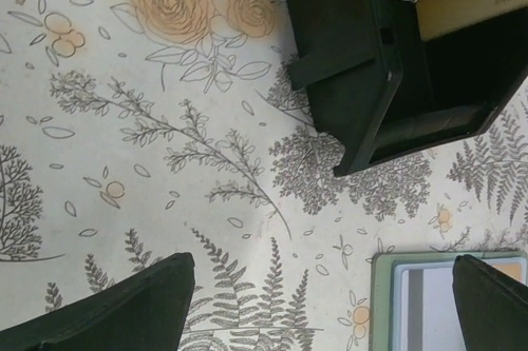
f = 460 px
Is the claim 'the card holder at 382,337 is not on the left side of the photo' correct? Yes
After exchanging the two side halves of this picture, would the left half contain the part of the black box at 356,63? Yes
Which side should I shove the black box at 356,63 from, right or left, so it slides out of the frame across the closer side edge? Left
